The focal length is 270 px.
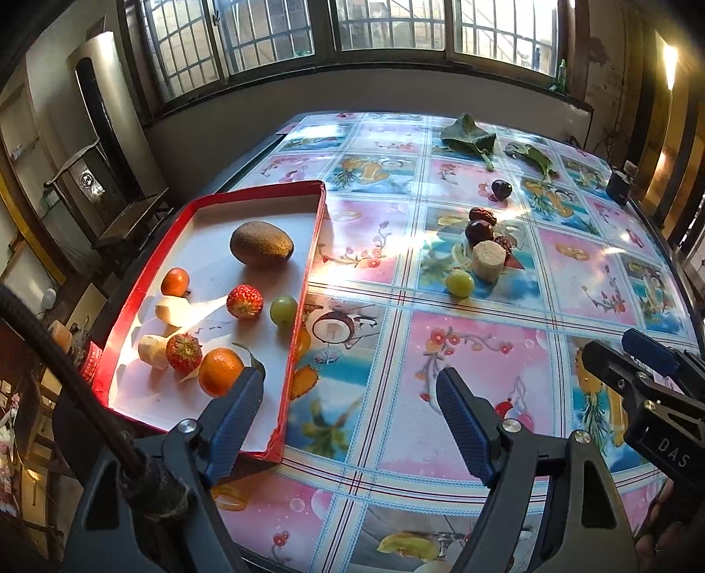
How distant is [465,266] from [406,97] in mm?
1158

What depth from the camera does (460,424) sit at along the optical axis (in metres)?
0.083

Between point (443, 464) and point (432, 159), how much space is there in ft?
1.326

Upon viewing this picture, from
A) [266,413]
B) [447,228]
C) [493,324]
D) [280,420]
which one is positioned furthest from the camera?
[447,228]

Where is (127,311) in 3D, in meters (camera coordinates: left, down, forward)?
(0.231, 0.014, 0.212)

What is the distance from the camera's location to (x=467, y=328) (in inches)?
7.71

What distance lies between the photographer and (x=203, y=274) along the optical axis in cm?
25.8

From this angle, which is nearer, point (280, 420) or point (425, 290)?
point (280, 420)

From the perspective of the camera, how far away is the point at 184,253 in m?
0.286

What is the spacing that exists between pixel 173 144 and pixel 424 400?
199.0 cm

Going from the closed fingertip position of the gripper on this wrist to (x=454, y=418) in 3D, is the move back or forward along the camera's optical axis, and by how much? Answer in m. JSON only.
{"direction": "back", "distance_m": 0.042}

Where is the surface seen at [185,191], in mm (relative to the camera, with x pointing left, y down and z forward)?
(1183, -765, 1587)

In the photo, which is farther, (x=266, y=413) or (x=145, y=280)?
(x=145, y=280)

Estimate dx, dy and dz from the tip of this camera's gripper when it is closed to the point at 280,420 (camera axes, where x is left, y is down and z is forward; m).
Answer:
(0.038, 0.034, 0.008)

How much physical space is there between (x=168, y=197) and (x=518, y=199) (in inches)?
60.83

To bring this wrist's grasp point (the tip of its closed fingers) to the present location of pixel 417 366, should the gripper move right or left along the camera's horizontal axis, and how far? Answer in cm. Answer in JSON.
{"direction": "right", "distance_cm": 4.7}

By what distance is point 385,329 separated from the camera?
0.668ft

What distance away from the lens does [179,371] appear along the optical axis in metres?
0.175

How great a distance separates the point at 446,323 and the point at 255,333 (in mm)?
151

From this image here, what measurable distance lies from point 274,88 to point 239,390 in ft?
4.851

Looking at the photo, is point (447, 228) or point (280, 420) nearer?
point (280, 420)

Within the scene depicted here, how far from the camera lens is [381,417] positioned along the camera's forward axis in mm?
163

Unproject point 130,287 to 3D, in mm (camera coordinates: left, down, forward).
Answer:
(282, -13, 266)

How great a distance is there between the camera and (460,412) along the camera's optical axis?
85 millimetres

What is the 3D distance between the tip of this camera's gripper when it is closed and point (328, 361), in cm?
6.4

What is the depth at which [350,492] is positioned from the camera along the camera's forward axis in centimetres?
13.3

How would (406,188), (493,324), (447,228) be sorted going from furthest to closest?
(406,188)
(447,228)
(493,324)
